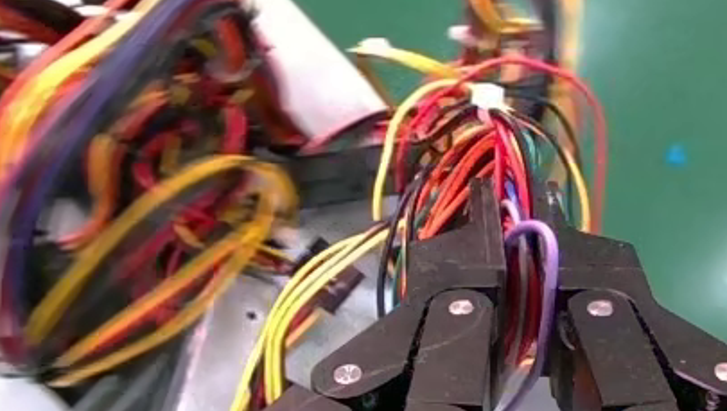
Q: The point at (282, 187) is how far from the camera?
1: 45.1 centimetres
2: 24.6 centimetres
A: 2
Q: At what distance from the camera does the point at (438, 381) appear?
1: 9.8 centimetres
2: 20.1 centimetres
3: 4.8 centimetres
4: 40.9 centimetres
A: 1
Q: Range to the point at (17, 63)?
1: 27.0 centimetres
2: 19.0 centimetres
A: 1
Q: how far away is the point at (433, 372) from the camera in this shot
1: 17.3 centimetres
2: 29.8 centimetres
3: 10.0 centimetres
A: 3
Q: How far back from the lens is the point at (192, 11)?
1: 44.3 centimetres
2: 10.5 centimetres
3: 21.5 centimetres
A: 3
